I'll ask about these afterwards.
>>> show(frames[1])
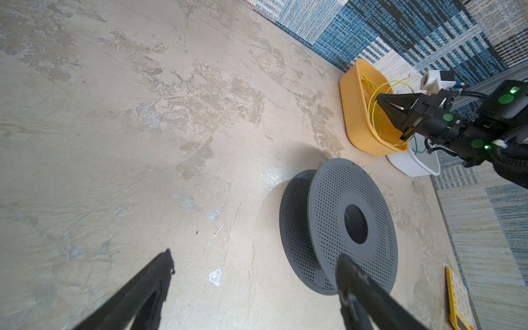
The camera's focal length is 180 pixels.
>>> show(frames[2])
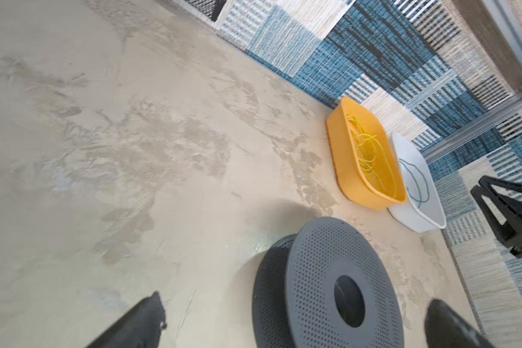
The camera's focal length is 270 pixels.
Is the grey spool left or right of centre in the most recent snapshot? right
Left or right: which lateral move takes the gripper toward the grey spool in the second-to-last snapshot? right
